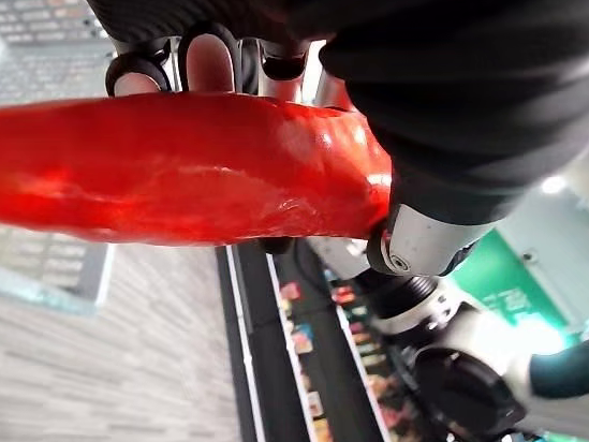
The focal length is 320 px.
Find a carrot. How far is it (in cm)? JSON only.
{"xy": [142, 167], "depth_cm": 8.7}
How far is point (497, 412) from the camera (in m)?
0.254
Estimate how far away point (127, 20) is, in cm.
10.3
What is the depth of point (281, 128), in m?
0.103
